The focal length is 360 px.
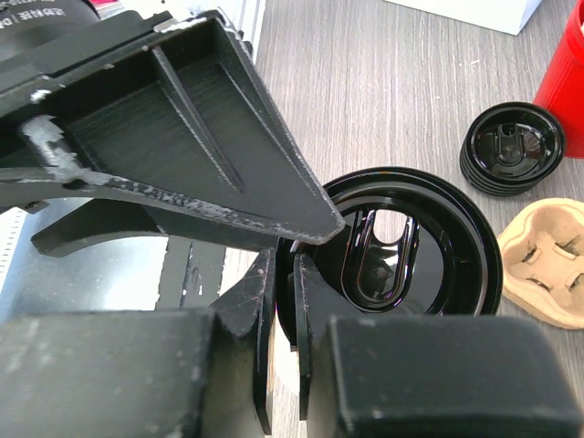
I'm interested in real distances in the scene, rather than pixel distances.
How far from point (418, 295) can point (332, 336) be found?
127 mm

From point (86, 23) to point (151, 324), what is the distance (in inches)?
5.48

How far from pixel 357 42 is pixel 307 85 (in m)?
0.099

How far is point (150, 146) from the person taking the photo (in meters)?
0.111

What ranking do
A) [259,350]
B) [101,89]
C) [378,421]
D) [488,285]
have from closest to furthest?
[378,421], [259,350], [101,89], [488,285]

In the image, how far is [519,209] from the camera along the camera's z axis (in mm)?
398

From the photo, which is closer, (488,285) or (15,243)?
(488,285)

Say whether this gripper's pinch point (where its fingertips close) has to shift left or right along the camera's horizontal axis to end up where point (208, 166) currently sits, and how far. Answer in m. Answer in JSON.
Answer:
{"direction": "left", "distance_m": 0.024}

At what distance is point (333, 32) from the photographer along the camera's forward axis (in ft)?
1.866

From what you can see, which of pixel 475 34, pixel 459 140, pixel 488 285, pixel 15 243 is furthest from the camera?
pixel 15 243

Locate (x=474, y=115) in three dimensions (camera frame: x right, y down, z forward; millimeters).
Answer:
(229, -131, 449)

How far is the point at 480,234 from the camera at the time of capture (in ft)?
0.447

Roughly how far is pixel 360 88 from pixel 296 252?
434 mm

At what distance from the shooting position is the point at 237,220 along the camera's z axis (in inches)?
4.47

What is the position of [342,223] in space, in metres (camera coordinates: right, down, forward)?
(0.017, 0.002, 0.123)

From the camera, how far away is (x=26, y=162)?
0.101 m

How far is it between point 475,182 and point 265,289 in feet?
1.177

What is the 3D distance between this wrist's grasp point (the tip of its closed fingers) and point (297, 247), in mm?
8

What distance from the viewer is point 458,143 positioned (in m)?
0.445

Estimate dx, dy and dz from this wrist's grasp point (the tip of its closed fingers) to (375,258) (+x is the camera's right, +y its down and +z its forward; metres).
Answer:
(0.039, 0.000, 0.007)

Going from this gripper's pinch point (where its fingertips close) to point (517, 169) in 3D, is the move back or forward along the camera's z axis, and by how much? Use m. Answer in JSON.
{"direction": "forward", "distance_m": 0.216}

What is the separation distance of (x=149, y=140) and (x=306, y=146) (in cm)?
42.2

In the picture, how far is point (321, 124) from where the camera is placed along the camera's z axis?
0.523 m

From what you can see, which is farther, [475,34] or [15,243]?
[15,243]

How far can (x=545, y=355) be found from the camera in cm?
3.2

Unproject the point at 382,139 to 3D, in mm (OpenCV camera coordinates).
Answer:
(121, -107, 482)
